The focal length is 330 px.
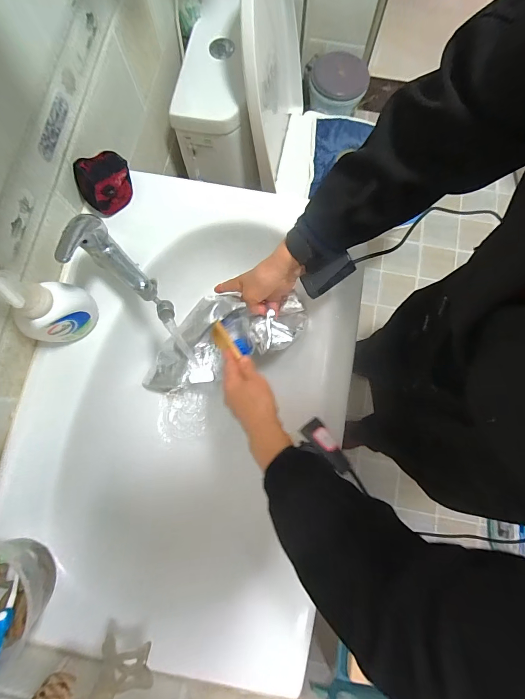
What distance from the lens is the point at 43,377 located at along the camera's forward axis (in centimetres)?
51.2

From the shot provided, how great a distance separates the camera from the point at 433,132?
0.29 meters

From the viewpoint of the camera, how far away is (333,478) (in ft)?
1.22

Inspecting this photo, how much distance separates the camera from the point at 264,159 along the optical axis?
83.4cm

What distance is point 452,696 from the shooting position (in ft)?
0.64

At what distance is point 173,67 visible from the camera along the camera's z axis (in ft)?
2.49

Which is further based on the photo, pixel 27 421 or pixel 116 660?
pixel 27 421

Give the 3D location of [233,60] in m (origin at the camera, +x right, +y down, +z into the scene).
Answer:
(-0.066, -0.655, 0.752)

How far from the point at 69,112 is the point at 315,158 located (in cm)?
75.0

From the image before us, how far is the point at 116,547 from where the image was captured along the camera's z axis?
50.2 cm

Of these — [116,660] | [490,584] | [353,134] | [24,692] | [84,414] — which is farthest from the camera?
[353,134]

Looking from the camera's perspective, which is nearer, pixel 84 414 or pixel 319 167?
pixel 84 414

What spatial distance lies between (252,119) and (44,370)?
2.230ft

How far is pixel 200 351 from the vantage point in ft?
2.04

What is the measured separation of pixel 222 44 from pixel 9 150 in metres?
0.60

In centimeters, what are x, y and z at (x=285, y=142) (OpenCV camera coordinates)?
(7.0, -63.6, 102.2)

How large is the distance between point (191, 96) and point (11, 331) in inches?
24.27

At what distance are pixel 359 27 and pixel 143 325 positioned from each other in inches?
59.64

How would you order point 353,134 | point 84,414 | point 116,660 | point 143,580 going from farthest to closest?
1. point 353,134
2. point 84,414
3. point 143,580
4. point 116,660

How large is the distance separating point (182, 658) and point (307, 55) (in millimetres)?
1853

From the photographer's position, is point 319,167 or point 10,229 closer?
point 10,229

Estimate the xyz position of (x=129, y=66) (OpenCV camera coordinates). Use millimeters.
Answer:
(-248, -528, 619)

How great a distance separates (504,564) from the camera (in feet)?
0.82
